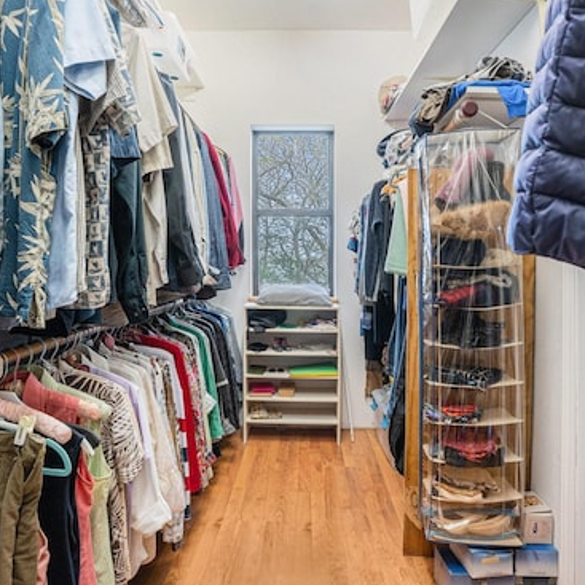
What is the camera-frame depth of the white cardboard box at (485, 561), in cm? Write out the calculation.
Edges: (450, 550), (513, 555)
True size across the view ≈ 21.7 cm
Size in pixels = sqrt((513 - 450)^2 + (555 - 550)^2) = 63 px
Focal length ≈ 480 px
Distance = focal length * true size / size in pixels = 480 * 21.7 / 63 = 165.3 cm
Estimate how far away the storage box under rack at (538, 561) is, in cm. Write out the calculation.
Edges: (514, 561), (558, 561)
True size across the view ≈ 15.2 cm
Size in pixels = 558 - 514 = 44 px
Distance = focal length * true size / size in pixels = 480 * 15.2 / 44 = 165.8 cm
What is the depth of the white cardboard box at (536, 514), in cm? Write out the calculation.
Edges: (532, 491), (532, 544)
True size across the view ≈ 18.4 cm
Size in pixels = 544 - 491 = 53 px
Distance = focal length * true size / size in pixels = 480 * 18.4 / 53 = 166.6 cm
